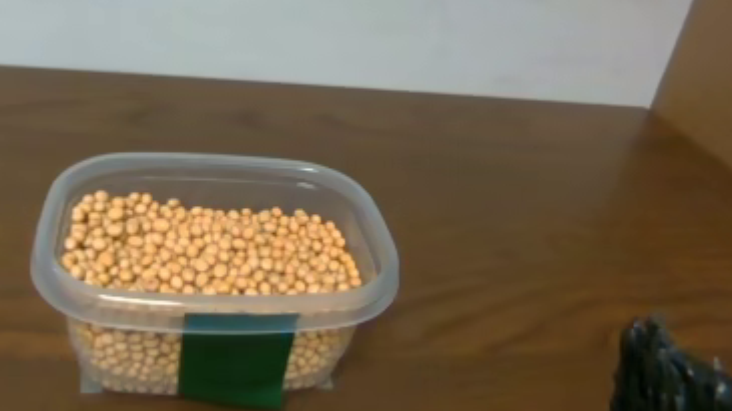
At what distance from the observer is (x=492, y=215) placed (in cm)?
49.2

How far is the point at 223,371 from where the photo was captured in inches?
10.90

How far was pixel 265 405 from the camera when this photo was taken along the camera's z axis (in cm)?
29.8

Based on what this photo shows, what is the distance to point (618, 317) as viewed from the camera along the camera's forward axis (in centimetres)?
42.0

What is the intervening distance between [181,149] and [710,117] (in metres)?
0.51

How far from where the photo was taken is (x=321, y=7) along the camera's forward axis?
0.59 meters

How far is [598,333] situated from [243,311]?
0.24 meters

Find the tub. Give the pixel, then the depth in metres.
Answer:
(215,277), 0.288 metres

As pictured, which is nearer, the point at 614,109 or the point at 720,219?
the point at 720,219

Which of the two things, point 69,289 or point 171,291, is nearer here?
point 69,289

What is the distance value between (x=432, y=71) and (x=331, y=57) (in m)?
0.11

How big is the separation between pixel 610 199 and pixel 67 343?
0.42 metres

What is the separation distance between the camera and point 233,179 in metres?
0.34

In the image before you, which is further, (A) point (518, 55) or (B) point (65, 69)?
(A) point (518, 55)

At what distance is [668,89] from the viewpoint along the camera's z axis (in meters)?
0.73

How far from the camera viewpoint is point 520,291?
420mm

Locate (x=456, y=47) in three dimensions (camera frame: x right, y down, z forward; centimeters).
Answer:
(8.7, -15.7, 65.3)

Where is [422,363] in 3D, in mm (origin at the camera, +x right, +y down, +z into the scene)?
(28, 82, 349)
